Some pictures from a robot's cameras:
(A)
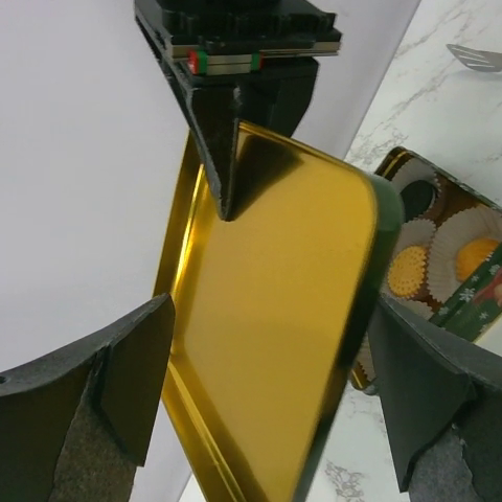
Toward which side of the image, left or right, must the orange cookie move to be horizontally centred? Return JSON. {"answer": "left"}
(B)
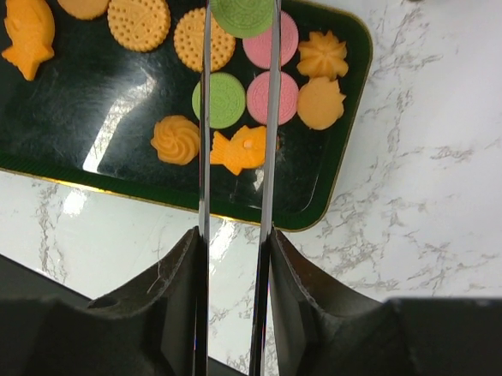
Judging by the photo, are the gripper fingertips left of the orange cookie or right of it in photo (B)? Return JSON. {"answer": "right"}
